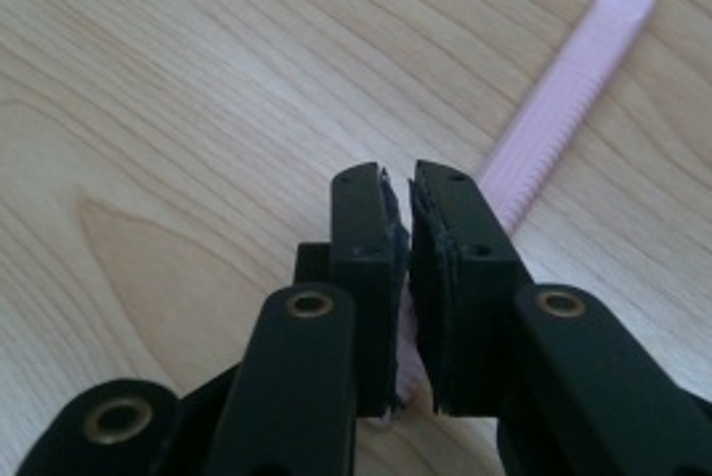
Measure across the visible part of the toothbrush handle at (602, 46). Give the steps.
True span ≈ 1.2 cm
Edges: (575, 30), (620, 58)
Span in the image = √((620 - 575)² + (58 - 30)²) = 53 px
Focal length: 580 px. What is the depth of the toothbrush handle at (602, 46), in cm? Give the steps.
Depth = focal length · true span / span in the image = 580 · 1.2 / 53 = 13.1 cm
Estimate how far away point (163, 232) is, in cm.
12.9
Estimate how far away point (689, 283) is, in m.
0.113
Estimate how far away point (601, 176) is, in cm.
12.4
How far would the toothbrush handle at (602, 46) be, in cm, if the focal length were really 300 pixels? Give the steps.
Depth = focal length · true span / span in the image = 300 · 1.2 / 53 = 6.8 cm
